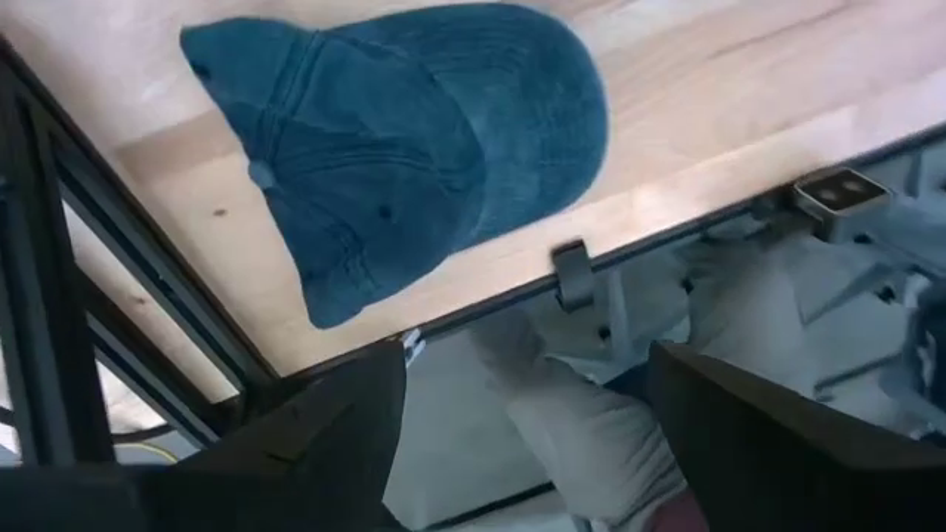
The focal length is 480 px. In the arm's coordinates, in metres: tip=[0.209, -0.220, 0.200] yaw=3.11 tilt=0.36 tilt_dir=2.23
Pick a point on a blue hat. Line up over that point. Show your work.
Blue hat: pixel (419, 117)
Spot straight below the gripper: (424, 130)
Offset right in the picture ≈ -0.002 m
Offset up in the picture ≈ 0.006 m
Picture right, in the arm's axes = (cos(yaw), sin(yaw)) = (cos(3.11), sin(3.11)) = (-1.000, 0.032)
Picture up, in the arm's axes = (-sin(yaw), cos(yaw)) = (-0.032, -1.000)
Move = offset right × picture right + offset up × picture up = -0.002 × (-1.000, 0.032) + 0.006 × (-0.032, -1.000) = (0.002, -0.006) m
Target = tip + move = (0.209, -0.220) + (0.002, -0.006) = (0.211, -0.226) m
Distance to move = √(0.002² + (-0.006)²) = 0.006 m
Lined up already (within 0.02 m)? 0.006 < 0.02, so yes
